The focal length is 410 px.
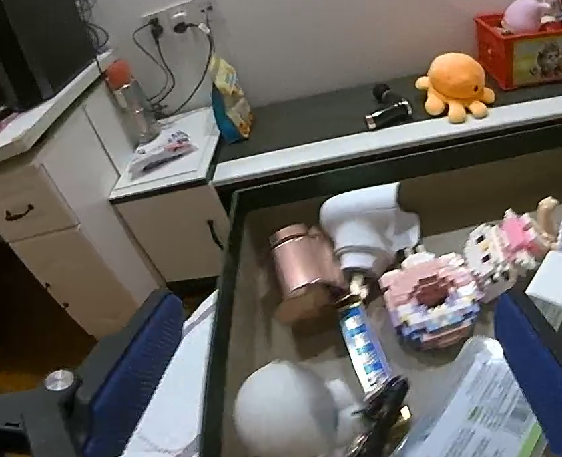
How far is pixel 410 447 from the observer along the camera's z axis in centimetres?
15.0

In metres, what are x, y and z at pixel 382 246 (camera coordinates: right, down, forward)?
(0.059, 0.011, 0.237)

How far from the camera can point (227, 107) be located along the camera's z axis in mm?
1043

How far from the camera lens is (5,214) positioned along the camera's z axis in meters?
0.88

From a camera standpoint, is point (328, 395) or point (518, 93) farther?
point (518, 93)

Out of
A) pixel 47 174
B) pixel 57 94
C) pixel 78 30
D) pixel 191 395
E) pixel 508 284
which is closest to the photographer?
pixel 508 284

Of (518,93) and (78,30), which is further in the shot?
(78,30)

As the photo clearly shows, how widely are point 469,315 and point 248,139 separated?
0.96 metres

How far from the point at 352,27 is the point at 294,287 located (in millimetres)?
1046

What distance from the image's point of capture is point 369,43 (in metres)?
1.09

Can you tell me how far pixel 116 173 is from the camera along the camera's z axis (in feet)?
3.56

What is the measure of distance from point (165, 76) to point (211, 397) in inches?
46.27

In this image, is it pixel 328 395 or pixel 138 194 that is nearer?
pixel 328 395

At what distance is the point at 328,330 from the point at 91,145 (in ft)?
3.10

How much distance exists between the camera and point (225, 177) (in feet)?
3.24

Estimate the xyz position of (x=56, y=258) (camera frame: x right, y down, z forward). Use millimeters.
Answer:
(-600, 95, 981)

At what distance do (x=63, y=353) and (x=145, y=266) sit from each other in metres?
0.51

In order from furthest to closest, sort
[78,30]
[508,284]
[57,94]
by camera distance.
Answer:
[78,30] → [57,94] → [508,284]

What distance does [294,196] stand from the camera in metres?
0.28

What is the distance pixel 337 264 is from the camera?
0.24m

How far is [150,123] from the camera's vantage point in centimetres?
118.6

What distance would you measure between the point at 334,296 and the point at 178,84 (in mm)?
1123

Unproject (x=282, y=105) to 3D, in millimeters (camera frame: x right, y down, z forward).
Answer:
(1, -369, 1201)
